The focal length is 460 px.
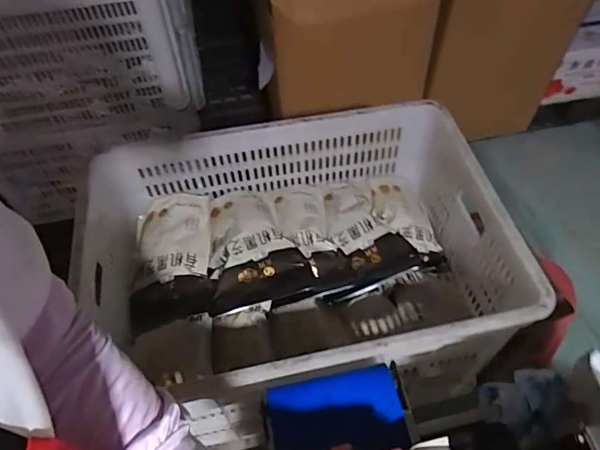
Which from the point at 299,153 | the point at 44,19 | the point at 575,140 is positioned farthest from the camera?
the point at 575,140

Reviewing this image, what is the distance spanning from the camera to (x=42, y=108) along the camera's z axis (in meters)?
1.180

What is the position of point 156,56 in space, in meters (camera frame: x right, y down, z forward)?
(-0.344, -0.404, 1.127)

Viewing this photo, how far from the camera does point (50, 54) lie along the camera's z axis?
1.075m

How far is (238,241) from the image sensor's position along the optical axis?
2.546 ft

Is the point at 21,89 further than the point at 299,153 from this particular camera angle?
Yes

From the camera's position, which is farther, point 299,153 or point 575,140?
point 575,140

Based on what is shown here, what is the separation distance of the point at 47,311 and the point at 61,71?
0.965 metres

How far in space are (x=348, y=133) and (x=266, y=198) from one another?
19.7 cm

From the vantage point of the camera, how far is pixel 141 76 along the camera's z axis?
116.7cm

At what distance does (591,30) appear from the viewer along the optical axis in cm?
152.0

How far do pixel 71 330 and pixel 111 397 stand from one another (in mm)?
59

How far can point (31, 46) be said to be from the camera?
1052 mm

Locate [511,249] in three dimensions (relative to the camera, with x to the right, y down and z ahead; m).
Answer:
(0.297, 0.035, 0.632)

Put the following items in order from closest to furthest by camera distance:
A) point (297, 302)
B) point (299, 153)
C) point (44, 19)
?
point (297, 302), point (299, 153), point (44, 19)

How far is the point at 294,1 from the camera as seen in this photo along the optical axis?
999 millimetres

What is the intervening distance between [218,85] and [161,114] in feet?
2.956

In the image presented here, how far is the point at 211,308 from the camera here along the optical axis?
714 millimetres

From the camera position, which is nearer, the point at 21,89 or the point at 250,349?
the point at 250,349

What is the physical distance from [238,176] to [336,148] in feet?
0.613

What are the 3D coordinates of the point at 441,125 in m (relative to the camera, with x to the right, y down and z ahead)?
(0.236, -0.166, 0.758)

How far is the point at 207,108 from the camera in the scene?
1819 mm

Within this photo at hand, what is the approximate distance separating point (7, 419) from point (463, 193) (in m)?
0.674
